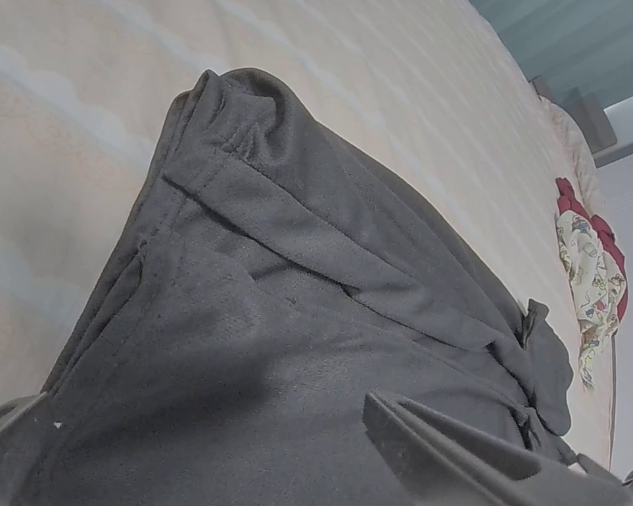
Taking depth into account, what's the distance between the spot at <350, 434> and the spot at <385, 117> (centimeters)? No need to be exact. 25
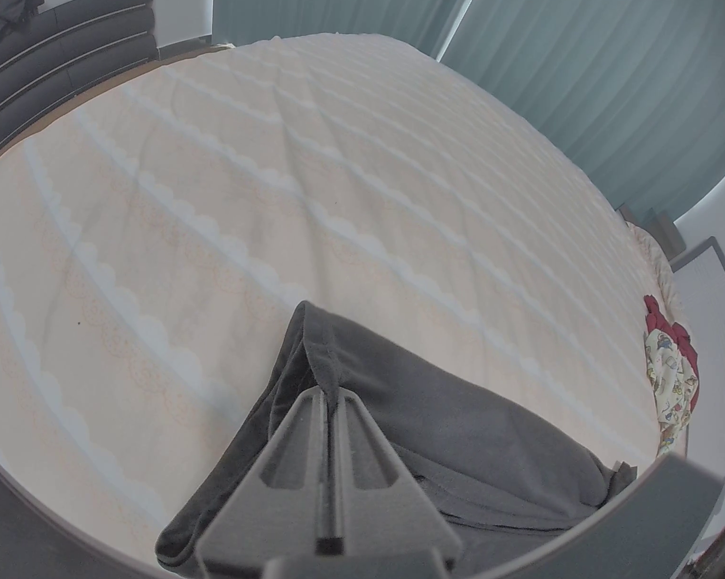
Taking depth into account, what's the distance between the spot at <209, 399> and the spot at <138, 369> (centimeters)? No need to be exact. 5
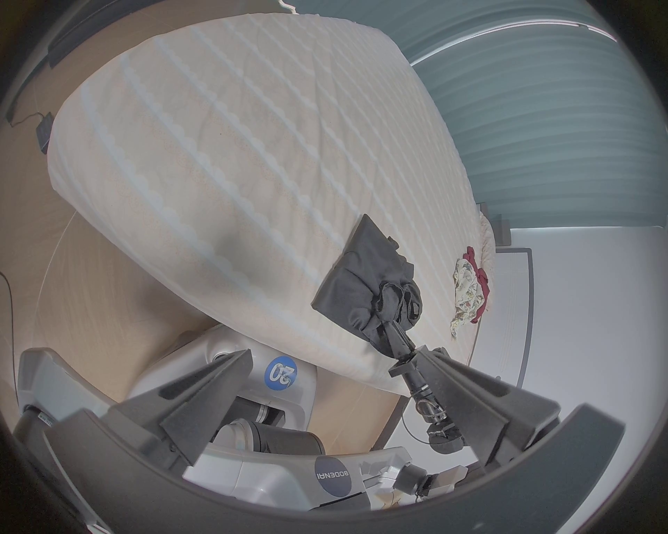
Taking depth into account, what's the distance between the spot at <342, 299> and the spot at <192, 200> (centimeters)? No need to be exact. 26
